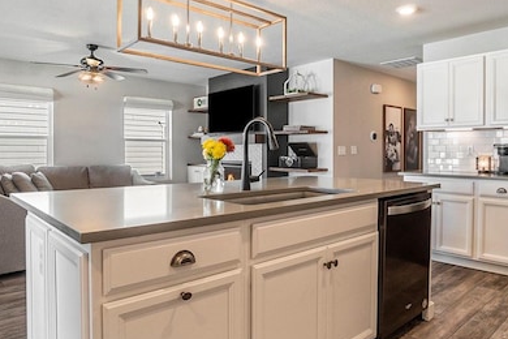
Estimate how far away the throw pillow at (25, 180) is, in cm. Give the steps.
Opposite edges: (12, 173), (37, 190)
Physical size ≈ 32.7 cm
Apparent size = sqrt((37 - 12)^2 + (190 - 173)^2) = 30 px
Focal length ≈ 390 px
Depth = focal length * physical size / apparent size = 390 * 32.7 / 30 = 425.1 cm
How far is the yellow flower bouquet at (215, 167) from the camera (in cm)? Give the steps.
Opposite edges: (210, 137), (213, 188)
Physical size ≈ 29.9 cm
Apparent size = sqrt((213 - 210)^2 + (188 - 137)^2) = 51 px
Depth = focal length * physical size / apparent size = 390 * 29.9 / 51 = 228.6 cm
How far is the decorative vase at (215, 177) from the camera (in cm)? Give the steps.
Opposite edges: (213, 160), (213, 191)
Physical size ≈ 18.6 cm
Apparent size = 191 - 160 = 31 px
Depth = focal length * physical size / apparent size = 390 * 18.6 / 31 = 234.0 cm
